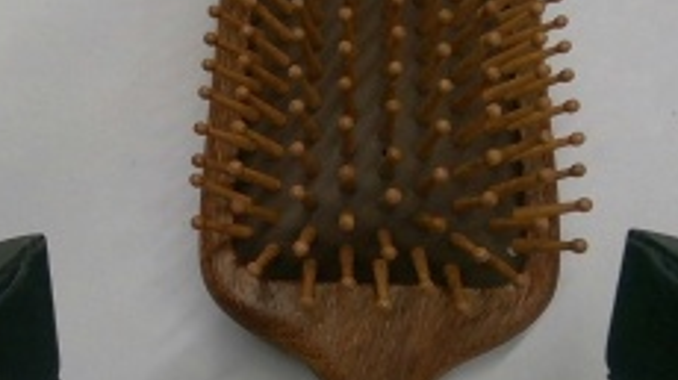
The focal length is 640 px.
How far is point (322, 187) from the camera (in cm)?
14.0
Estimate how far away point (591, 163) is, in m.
0.164
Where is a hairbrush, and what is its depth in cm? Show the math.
Pixel: (384, 210)
Edges: (193, 223), (558, 223)
Span in pixels = 558 - 193 = 365 px
Real span ≈ 8.0 cm
Depth = focal length * real span / span in pixels = 640 * 8.0 / 365 = 14.0 cm
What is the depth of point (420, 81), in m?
0.146
